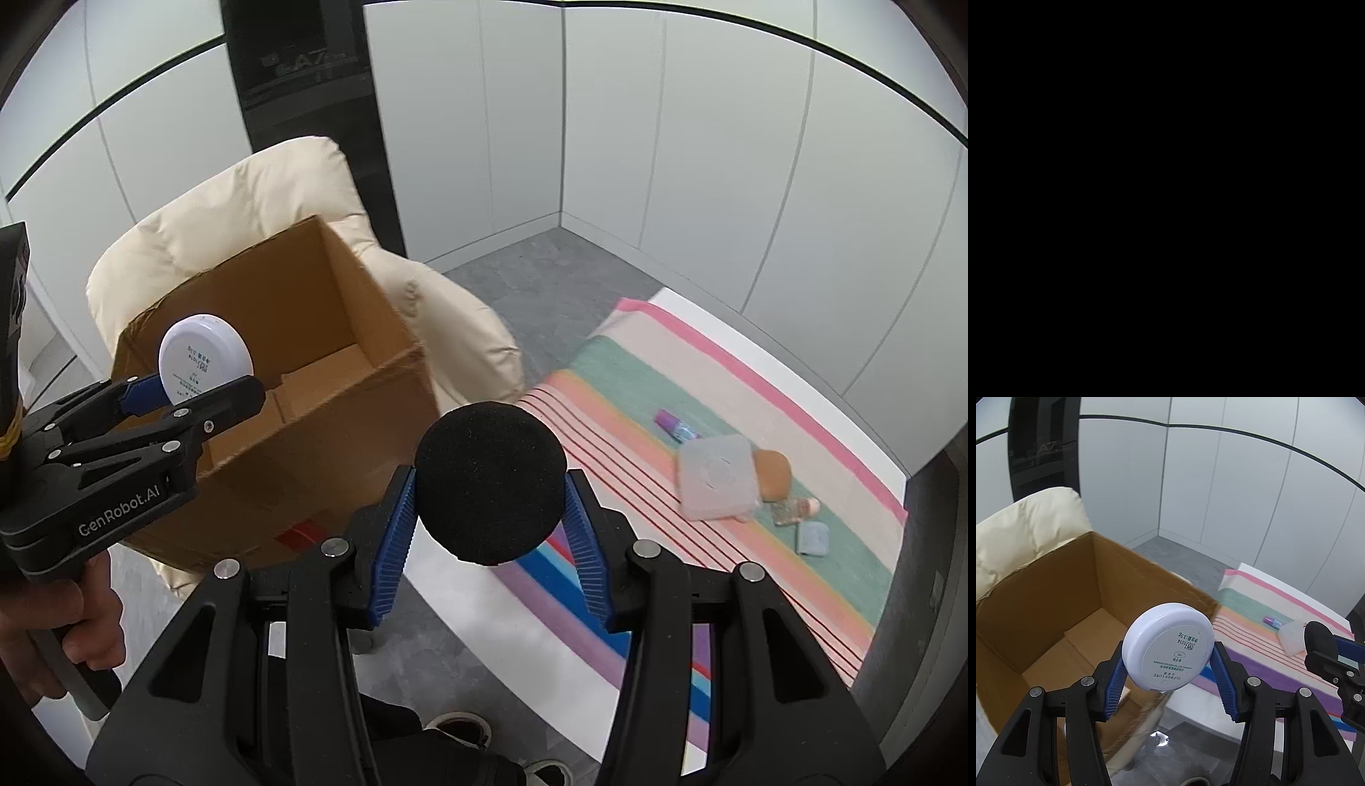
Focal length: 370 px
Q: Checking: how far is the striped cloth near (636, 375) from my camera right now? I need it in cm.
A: ~42.7 cm
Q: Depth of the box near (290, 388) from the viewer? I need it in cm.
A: ~47.6 cm
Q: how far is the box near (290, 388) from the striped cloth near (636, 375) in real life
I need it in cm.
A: ~46.0 cm
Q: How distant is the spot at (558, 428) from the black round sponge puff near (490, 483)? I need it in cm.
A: ~28.3 cm
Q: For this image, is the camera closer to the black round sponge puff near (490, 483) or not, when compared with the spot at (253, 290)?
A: yes
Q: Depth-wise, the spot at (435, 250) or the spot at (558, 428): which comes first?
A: the spot at (558, 428)
